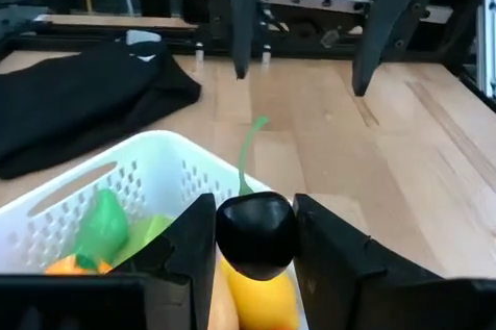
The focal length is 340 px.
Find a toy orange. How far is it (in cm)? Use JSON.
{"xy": [73, 265], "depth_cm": 18.1}
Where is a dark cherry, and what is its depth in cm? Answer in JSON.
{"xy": [256, 222], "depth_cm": 8.3}
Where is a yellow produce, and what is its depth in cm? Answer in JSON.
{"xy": [266, 302], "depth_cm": 19.5}
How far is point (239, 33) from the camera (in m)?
0.182
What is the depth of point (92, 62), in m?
0.470
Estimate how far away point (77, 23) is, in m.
0.631
